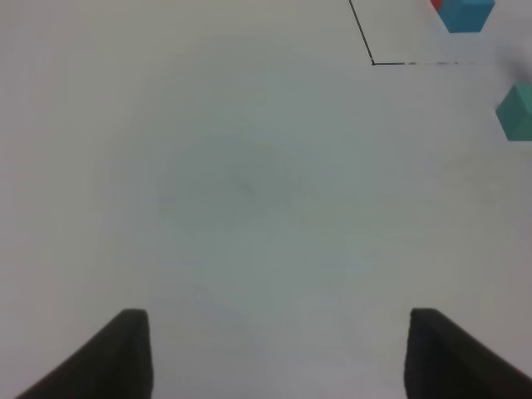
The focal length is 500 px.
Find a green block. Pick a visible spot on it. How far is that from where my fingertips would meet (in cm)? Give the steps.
Where the fingertips would meet: pixel (284, 325), depth ≈ 12.4 cm
Green block: pixel (516, 110), depth ≈ 49.2 cm
Forward = object depth - fingertip depth = 49.2 - 12.4 = 36.8 cm
Right of the fingertips ≈ 23.4 cm
Down from the fingertips ≈ -12.0 cm
Straight-line distance = √(forward² + right² + down²) = √(36.8² + 23.4² + (-12.0)²) = 45.2 cm
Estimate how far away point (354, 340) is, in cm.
36.2
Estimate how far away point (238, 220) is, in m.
0.412
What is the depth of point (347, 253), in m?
0.404
